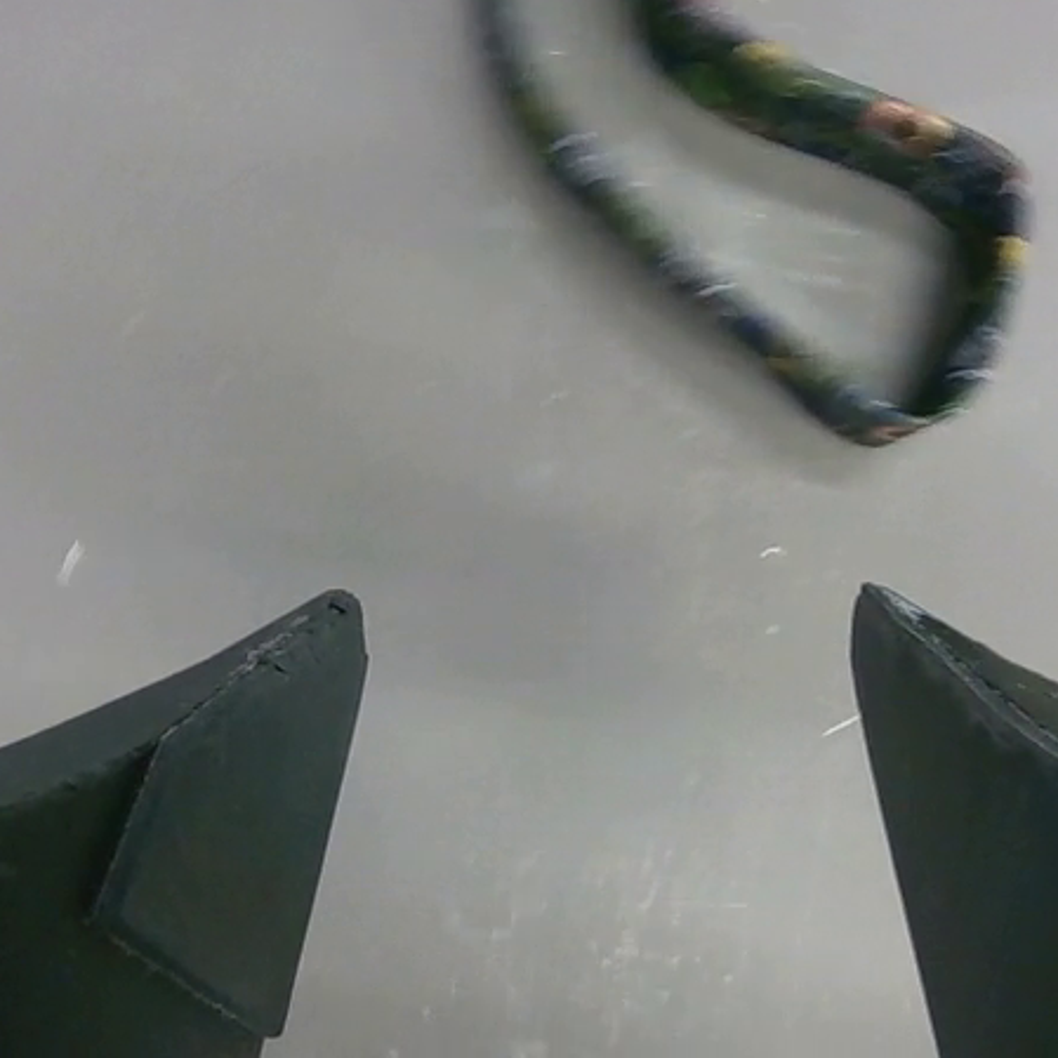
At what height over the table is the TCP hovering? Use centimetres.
9.7
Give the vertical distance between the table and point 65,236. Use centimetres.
0.0
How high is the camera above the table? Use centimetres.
24.7
